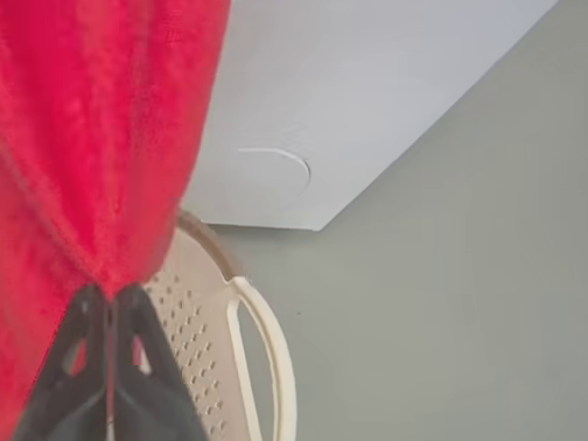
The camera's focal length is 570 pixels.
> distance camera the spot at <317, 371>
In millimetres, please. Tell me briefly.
Looking through the camera, the spot at <317, 371> is about 530 mm away.
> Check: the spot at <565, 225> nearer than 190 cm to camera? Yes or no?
yes
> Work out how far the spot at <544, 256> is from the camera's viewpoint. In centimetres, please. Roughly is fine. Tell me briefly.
The camera is separated from the spot at <544, 256> by 74 cm.
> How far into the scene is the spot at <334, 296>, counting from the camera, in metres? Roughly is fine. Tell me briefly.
The spot at <334, 296> sits 0.58 m from the camera.
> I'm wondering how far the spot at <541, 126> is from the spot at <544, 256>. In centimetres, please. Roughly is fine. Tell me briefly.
Measured in 3D, the distance from the spot at <544, 256> to the spot at <541, 126> is 22 cm.
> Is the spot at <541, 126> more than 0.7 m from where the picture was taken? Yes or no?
yes
